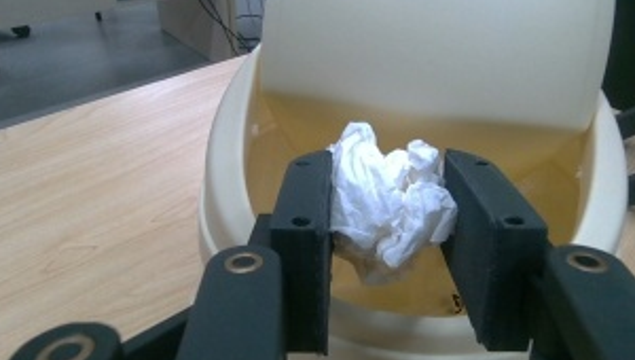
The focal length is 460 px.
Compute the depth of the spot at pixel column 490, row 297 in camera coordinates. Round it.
Approx. 8 cm

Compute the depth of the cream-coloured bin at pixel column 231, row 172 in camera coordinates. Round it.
Approx. 12 cm

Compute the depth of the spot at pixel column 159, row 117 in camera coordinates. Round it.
Approx. 43 cm

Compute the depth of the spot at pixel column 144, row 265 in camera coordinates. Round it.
Approx. 29 cm

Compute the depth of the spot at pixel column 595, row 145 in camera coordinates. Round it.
Approx. 12 cm

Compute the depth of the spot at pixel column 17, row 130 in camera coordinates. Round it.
Approx. 41 cm

